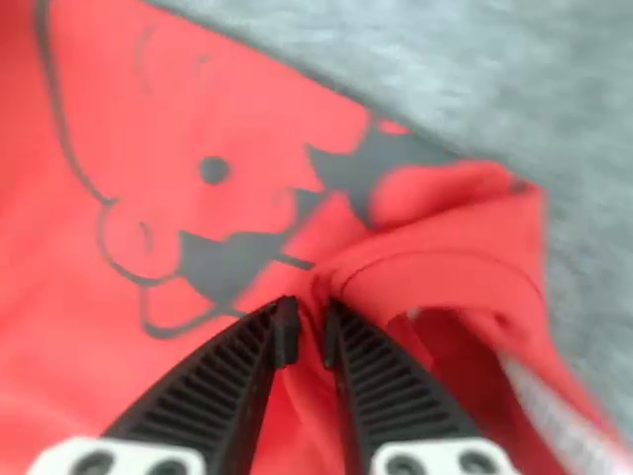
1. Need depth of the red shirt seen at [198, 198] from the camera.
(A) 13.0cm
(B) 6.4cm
(A)
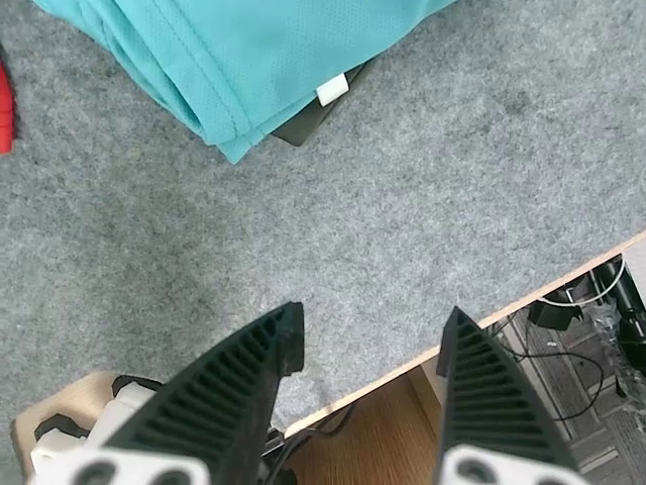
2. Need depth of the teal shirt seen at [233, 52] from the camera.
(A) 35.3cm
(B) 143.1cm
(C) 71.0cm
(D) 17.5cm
(D)
